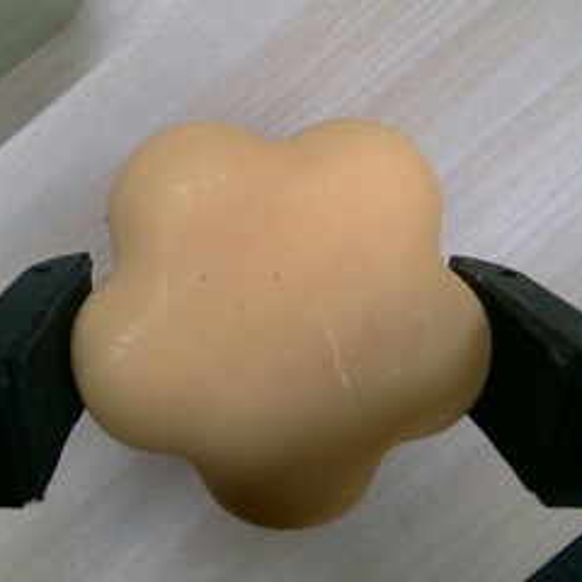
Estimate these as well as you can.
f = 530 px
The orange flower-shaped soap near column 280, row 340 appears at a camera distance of 68 mm.
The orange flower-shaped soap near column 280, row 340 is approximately 58 mm in width.
